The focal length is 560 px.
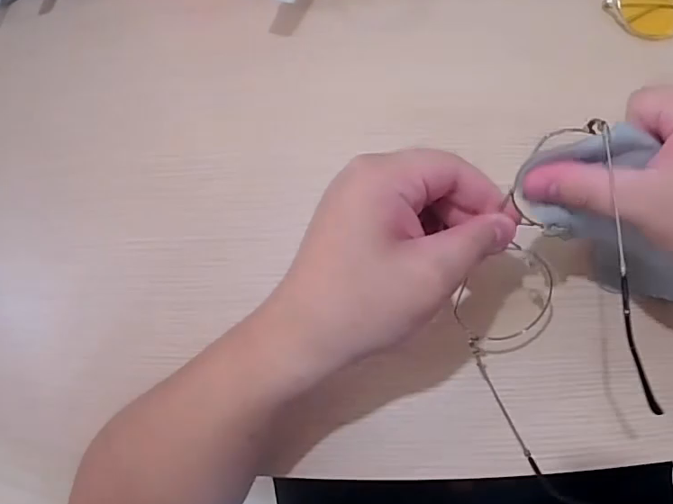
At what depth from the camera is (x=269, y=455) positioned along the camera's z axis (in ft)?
0.964

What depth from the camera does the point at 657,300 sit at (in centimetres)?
30.0

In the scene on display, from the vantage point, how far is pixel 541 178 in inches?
9.39

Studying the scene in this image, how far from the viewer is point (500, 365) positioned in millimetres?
316

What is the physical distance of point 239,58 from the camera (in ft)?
1.330

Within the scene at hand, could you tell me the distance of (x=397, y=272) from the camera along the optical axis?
223 mm

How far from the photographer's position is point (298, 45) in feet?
1.315

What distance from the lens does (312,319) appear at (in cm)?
23.1
